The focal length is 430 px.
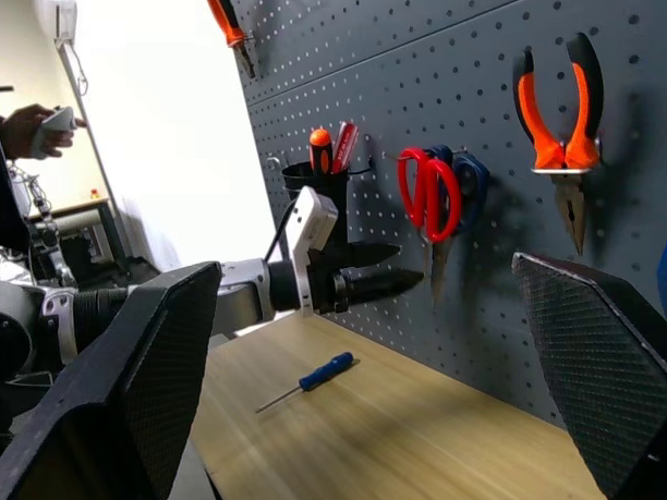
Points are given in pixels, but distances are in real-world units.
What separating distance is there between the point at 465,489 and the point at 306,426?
0.20 meters

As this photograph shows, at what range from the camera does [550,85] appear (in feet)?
1.03

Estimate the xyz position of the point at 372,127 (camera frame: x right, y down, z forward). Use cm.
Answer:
(4.4, -14.0, 49.2)

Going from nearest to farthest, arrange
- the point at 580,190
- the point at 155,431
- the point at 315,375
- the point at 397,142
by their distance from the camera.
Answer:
the point at 155,431, the point at 580,190, the point at 397,142, the point at 315,375

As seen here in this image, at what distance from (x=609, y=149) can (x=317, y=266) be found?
0.25 meters

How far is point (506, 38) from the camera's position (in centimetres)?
33.0

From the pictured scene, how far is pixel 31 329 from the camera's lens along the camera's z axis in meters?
0.32

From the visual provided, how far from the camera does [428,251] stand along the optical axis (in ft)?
1.50

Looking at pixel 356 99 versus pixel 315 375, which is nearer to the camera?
pixel 356 99

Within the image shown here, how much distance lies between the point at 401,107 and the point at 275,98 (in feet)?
0.93

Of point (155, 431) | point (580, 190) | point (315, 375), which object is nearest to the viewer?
point (155, 431)

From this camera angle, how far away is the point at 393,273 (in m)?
0.43

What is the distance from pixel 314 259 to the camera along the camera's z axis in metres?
0.40

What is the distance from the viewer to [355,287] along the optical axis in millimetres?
410

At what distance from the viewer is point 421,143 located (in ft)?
1.43

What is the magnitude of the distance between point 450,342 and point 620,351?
465 mm

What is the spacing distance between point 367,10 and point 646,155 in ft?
0.98

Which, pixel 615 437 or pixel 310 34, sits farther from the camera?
pixel 310 34

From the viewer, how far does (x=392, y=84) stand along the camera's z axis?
17.39 inches

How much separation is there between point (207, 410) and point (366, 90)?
470 millimetres

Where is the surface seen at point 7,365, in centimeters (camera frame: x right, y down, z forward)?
(-24.5, 8.7, 31.5)

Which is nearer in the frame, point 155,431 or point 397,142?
point 155,431

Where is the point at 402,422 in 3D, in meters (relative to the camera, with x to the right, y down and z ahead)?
(0.078, 0.194, 0.482)
